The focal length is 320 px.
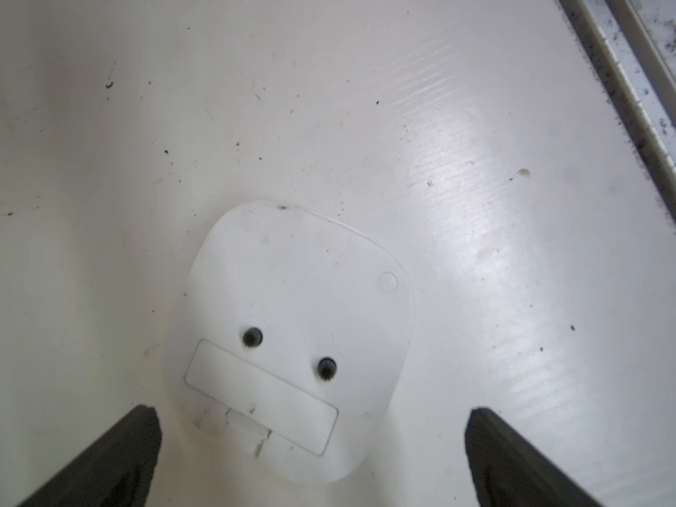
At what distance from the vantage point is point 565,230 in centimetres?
15.3

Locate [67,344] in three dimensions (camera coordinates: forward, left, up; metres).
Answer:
(0.158, 0.142, -0.045)

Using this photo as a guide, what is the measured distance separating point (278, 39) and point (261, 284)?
5.05 inches

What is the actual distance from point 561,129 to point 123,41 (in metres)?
0.236

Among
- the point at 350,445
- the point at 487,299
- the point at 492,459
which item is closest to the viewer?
the point at 492,459

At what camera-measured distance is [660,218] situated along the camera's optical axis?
152 millimetres

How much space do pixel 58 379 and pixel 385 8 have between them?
25.0cm

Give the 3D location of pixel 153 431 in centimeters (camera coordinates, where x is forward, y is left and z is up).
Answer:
(9.0, 5.4, -4.9)

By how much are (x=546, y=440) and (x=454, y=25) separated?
0.187 metres

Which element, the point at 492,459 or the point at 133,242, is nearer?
the point at 492,459

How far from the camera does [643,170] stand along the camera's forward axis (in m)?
0.153

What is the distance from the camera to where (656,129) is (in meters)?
0.152

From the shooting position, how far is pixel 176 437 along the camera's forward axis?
0.152 metres

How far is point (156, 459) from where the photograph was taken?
93 mm

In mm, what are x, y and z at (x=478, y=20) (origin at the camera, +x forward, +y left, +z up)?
(163, -70, 110)

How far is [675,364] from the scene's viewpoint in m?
0.147

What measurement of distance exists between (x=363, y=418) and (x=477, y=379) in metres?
0.063

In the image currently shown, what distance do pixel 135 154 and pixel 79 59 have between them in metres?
0.068

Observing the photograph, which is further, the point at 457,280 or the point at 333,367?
the point at 457,280

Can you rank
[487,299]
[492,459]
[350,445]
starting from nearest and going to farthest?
[492,459] → [350,445] → [487,299]

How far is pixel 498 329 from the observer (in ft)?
0.494

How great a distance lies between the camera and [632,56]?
156mm

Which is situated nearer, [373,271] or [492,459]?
[492,459]
